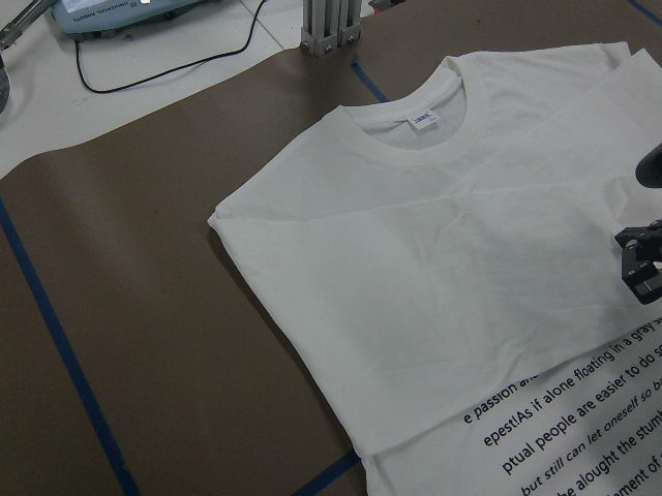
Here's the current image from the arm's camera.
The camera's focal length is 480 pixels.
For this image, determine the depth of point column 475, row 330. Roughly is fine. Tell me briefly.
42 centimeters or so.
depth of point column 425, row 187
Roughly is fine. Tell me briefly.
49 centimeters from the camera.
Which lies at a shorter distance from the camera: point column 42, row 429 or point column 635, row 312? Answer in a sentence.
The closer one is point column 42, row 429.
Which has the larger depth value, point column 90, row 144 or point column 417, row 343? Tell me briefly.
Point column 90, row 144.
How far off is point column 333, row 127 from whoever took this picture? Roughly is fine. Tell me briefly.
Depth: 52 centimeters.
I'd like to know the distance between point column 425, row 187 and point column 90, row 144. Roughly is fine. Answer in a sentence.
I get 35 centimeters.
